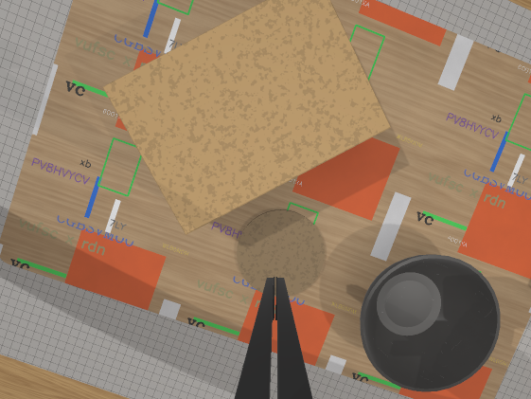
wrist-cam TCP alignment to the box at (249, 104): 2.0 centimeters to the left / 12.0 centimeters up
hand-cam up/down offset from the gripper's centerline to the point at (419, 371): 12.3 centimeters down
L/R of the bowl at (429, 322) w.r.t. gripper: right
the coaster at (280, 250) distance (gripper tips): 10.5 centimeters
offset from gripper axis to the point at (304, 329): 3.0 centimeters to the right / 9.5 centimeters down
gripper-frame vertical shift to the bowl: 8.7 centimeters down
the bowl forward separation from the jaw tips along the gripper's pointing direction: 10.8 centimeters
